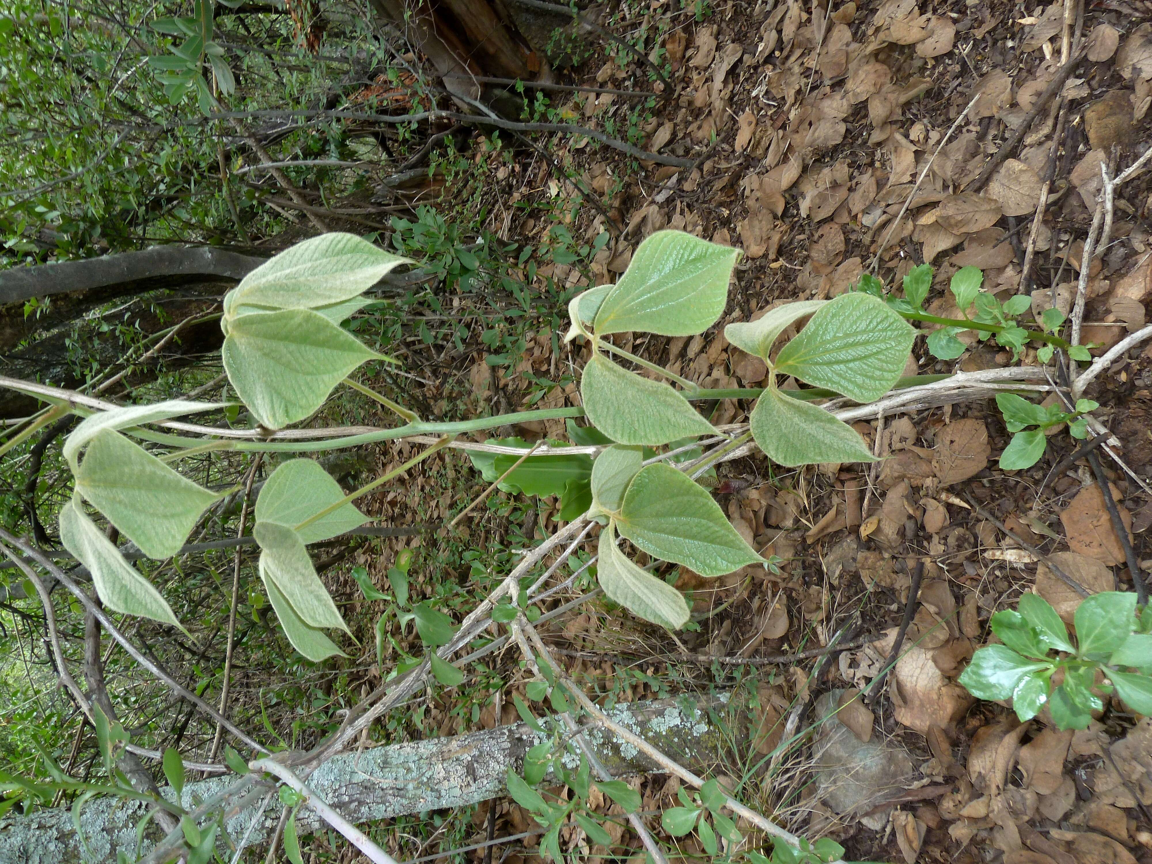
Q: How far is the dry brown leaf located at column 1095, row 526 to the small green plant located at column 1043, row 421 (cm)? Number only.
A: 11.9
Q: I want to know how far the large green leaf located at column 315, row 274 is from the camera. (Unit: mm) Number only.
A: 548
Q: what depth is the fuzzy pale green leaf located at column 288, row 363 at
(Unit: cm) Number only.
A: 51.8
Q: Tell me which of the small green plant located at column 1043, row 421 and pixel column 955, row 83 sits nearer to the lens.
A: small green plant located at column 1043, row 421
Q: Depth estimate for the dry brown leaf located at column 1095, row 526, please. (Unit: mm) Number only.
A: 855
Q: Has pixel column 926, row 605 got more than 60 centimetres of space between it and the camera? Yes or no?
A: Yes.
